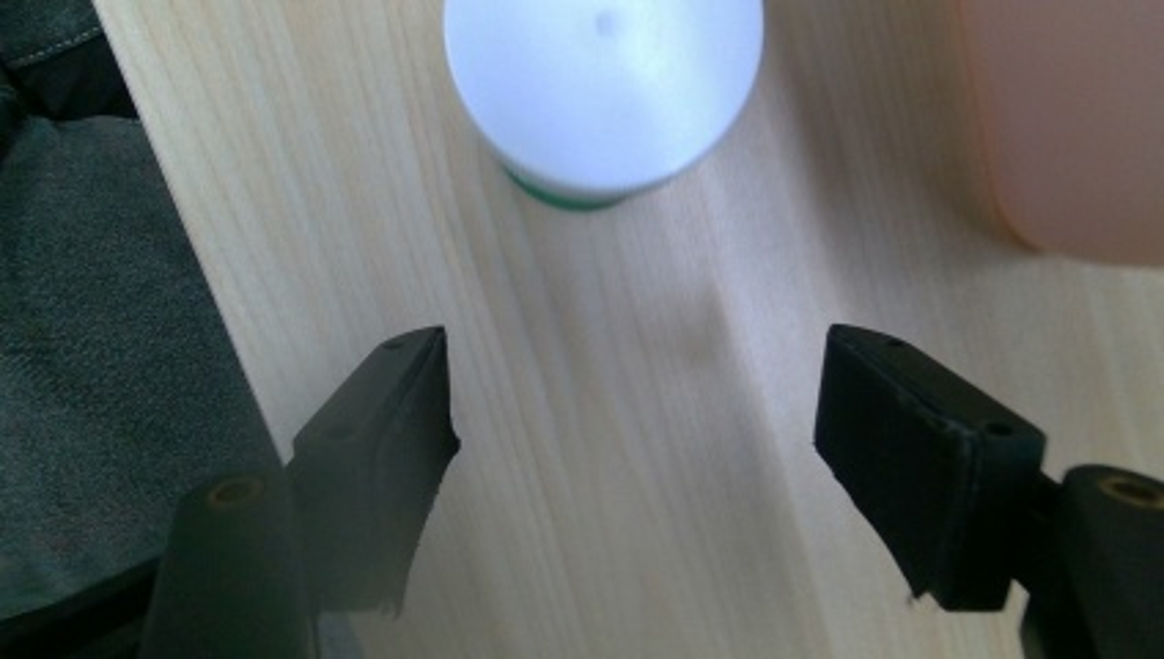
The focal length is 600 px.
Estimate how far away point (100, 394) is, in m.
0.190
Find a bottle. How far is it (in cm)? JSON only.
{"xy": [605, 91], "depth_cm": 7.2}
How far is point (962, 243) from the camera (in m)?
0.136
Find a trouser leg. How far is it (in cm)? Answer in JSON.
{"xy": [86, 341], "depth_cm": 19.0}
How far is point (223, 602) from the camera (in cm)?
5.0
